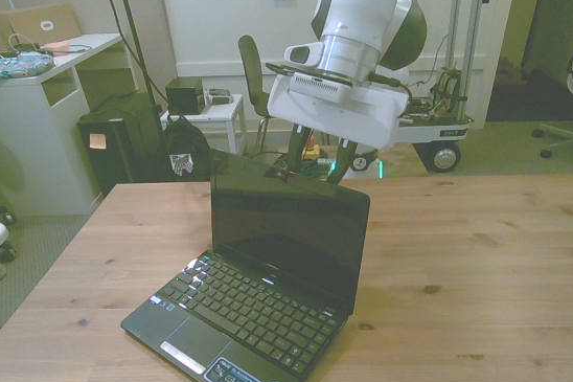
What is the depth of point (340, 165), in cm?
58.0
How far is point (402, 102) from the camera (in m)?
0.542
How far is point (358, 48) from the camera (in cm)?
53.2
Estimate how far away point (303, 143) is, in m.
0.617
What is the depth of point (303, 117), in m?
0.593
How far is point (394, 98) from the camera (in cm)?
53.3
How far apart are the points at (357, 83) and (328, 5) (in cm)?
12.3
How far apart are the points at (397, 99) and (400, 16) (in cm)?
16.4
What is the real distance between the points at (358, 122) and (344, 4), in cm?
15.2
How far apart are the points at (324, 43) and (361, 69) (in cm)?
6.2
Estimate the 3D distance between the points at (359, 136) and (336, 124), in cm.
3.9
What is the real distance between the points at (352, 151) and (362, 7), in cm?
18.4
